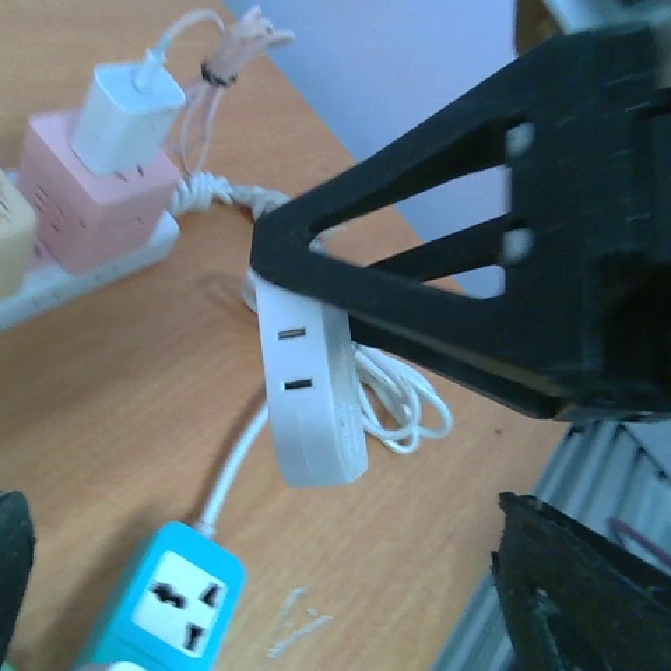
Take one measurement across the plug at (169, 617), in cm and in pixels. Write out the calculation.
True size ≈ 5.1 cm
Opposite edges: (117, 589), (220, 645)
Size in the image = √((220 − 117)² + (645 − 589)²) = 117 px
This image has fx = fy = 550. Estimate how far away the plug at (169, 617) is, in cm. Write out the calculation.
Distance from the camera = focal length × true size / size in the image = 550 × 5.1 / 117 = 24.0 cm
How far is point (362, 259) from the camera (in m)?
0.491
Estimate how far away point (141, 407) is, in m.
0.312
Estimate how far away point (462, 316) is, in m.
0.104
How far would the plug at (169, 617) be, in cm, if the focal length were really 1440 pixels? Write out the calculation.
Distance from the camera = focal length × true size / size in the image = 1440 × 5.1 / 117 = 62.8 cm
